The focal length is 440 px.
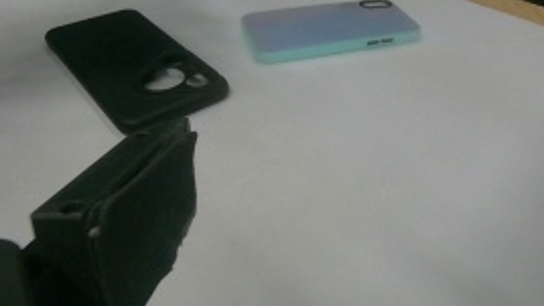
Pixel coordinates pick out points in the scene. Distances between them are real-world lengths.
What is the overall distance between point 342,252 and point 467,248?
0.062m

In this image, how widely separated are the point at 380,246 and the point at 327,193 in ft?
0.140

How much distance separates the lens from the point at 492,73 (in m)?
0.321

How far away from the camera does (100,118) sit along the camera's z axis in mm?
304

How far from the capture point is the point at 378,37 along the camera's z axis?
1.157 ft

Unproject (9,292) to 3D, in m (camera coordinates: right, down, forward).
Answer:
(-0.031, 0.016, 0.059)

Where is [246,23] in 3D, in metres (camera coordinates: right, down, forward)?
(-0.021, -0.113, 0.382)

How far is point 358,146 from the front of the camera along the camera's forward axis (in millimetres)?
268

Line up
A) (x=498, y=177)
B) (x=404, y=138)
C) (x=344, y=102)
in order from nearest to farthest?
1. (x=498, y=177)
2. (x=404, y=138)
3. (x=344, y=102)

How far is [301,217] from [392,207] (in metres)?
0.049

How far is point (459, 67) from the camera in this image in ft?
1.075

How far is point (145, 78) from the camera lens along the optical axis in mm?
321

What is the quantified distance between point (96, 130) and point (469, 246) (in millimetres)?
231

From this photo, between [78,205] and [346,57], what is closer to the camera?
[78,205]

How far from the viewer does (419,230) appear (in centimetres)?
21.9

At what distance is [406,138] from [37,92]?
0.257 m

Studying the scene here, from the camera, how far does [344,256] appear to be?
0.212 meters

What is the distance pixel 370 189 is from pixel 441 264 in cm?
5.6

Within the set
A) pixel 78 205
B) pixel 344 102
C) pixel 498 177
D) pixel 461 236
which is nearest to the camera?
pixel 78 205

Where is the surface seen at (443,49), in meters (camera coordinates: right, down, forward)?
(0.144, -0.087, 0.350)

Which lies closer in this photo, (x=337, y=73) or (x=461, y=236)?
(x=461, y=236)

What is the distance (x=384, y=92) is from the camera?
31.0 cm

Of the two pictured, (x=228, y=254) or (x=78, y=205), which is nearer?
(x=78, y=205)
